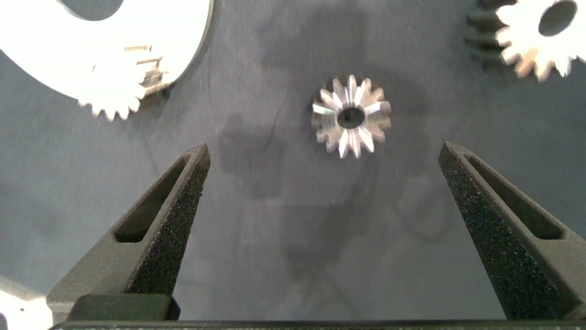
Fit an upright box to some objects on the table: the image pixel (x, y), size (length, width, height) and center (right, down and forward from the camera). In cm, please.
- silver bevel gear: [118, 84], [4.1, 2.9, 3.5], [-9.1, -4.5, 16.7] cm

